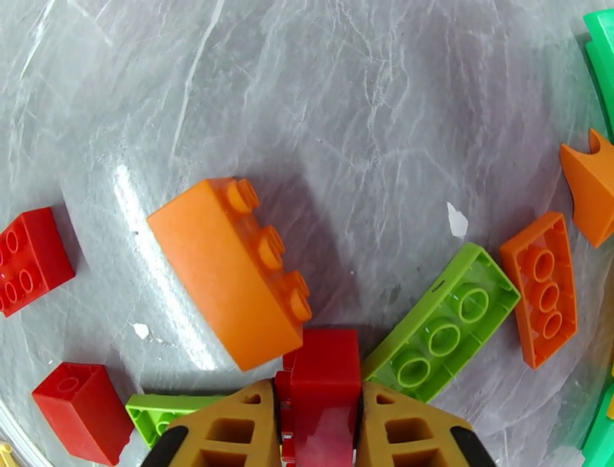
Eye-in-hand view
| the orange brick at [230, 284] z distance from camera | 7.3cm |
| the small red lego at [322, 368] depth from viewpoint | 8.3cm |
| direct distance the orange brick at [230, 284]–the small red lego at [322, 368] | 3.5cm |
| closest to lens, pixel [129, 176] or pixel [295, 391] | pixel [295, 391] |
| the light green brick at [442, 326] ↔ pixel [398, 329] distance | 1.6cm |
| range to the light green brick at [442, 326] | 10.1cm |
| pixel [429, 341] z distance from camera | 10.2cm |
